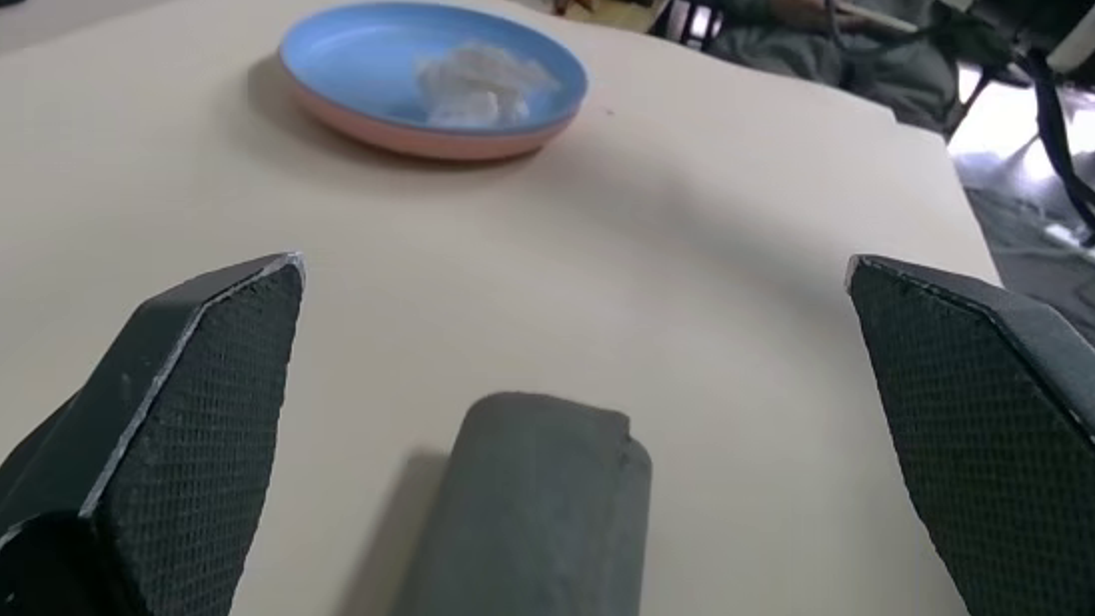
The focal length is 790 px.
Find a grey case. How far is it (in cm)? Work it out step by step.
Position in the image: (514, 559)
Edge pixels: (422, 537), (641, 559)
Size in pixels = √((641 - 422)² + (559 - 537)²) = 220 px
True size ≈ 6.0 cm
Depth = focal length · true size / size in pixels = 790 · 6.0 / 220 = 21.5 cm
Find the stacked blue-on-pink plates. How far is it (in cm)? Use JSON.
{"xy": [346, 67], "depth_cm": 52.3}
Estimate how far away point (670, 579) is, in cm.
24.3
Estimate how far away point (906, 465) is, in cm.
9.0
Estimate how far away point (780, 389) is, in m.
0.329
